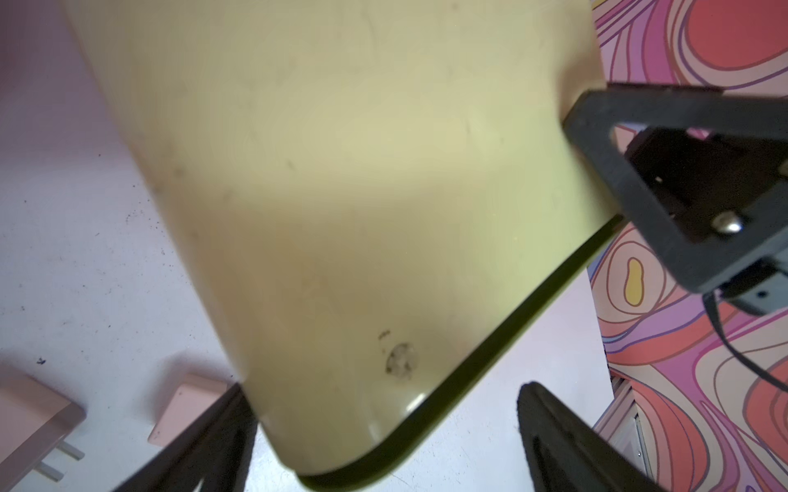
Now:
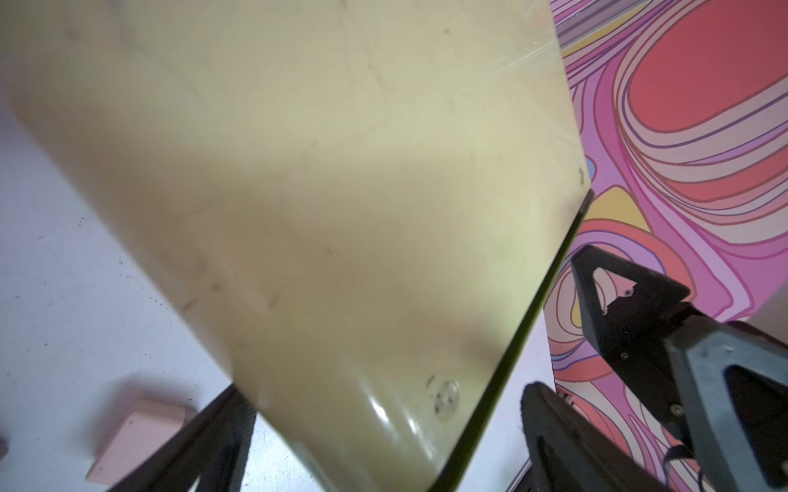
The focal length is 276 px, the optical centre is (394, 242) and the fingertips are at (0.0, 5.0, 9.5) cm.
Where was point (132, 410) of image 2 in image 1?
[180, 383]
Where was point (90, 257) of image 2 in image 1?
[138, 250]
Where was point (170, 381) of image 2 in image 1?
[213, 359]
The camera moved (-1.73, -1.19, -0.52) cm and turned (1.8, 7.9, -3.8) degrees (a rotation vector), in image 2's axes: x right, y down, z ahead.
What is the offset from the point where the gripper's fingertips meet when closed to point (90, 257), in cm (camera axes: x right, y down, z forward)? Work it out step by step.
Match in image 1: (138, 250)
Lens distortion: small
With the camera's turn undone = (138, 250) rotated by (-1.8, -7.9, 3.8) degrees = (56, 240)
Shift in x = 56 − 90 = -34 px
Pixels from centre = 56 − 394 = -338 px
Depth = (focal length × move right − pixels from centre × move ahead) ÷ shift = (276 × (-1.73) − (-338) × (-0.52)) ÷ (-34) = (-477.48 − 175.76) ÷ (-34) = -653.24 ÷ (-34) = 19.2 cm
Right of the camera = (x − centre x) × depth ÷ focal length = (90 − 394) × 19.2 ÷ 276 = -21.1 cm
Down from the camera = (y − centre y) × depth ÷ focal length = (257 − 242) × 19.2 ÷ 276 = 1.0 cm
From the fingertips = (right, down, depth) − fingertips = (-21.1, 1.0, 19.2) − (0.0, 5.0, 9.5) = (-21.1, -4.0, 9.7) cm
Would the fingertips close on that exact spot? no
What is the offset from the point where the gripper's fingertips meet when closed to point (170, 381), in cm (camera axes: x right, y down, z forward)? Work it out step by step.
Match in image 1: (213, 359)
Lens distortion: small
With the camera's turn undone = (213, 359) rotated by (-1.8, -7.9, 3.8) degrees = (140, 368)
Shift in x = 140 − 170 = -30 px
Pixels from centre = 140 − 394 = -254 px
Depth = (focal length × move right − pixels from centre × move ahead) ÷ shift = (276 × (-1.73) − (-254) × (-0.52)) ÷ (-30) = (-477.48 − 132.08) ÷ (-30) = -609.56 ÷ (-30) = 20.3 cm
Right of the camera ≈ -16.6 cm
Down from the camera ≈ 9.6 cm
From the fingertips = (right, down, depth) − fingertips = (-16.6, 9.6, 20.3) − (0.0, 5.0, 9.5) = (-16.6, 4.6, 10.8) cm
Would the fingertips close on that exact spot? no
